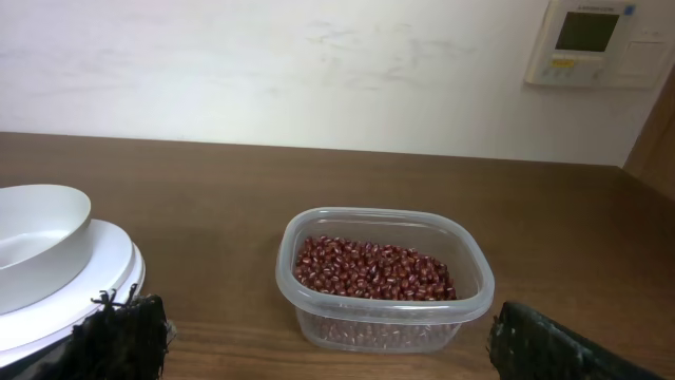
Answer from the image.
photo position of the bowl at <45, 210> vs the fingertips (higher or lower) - Higher
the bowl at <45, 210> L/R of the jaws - Left
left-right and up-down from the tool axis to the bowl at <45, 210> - Left by 0.256 m / down by 0.070 m
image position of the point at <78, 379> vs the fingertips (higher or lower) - Lower
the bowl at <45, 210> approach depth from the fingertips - 0.191 m
